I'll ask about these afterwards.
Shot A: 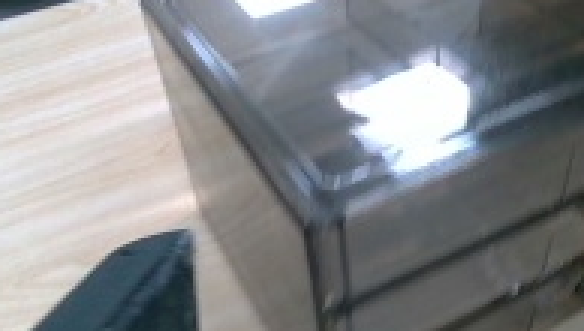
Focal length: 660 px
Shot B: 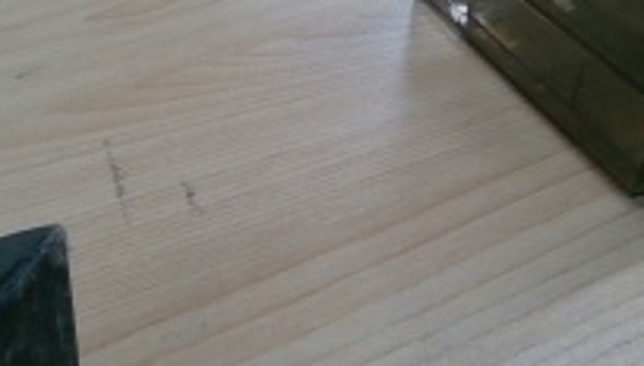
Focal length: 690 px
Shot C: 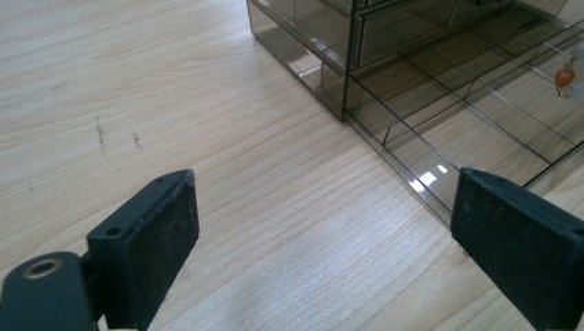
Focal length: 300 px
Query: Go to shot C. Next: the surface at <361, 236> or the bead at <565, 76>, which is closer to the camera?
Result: The surface at <361, 236>
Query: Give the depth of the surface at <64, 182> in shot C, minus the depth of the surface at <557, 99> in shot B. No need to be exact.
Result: -0.05 m
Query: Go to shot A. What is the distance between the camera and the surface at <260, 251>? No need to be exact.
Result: 0.20 m
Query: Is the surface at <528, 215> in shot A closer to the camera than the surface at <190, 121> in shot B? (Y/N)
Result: Y
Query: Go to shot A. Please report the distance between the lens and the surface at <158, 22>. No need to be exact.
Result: 0.22 m
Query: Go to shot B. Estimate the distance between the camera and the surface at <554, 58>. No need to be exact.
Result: 0.22 m
